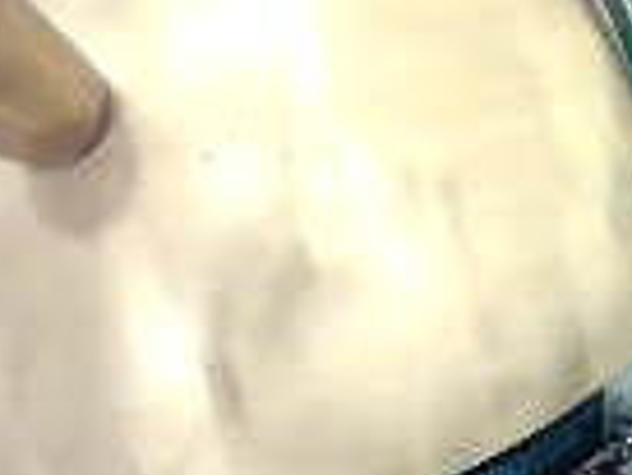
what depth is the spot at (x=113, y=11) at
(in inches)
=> 9.5 in.
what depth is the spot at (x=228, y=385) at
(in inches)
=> 9.9 in.
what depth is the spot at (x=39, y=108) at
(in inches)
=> 5.8 in.
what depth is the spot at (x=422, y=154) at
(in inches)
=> 10.9 in.
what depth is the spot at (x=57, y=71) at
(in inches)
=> 5.9 in.
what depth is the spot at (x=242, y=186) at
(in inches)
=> 10.1 in.
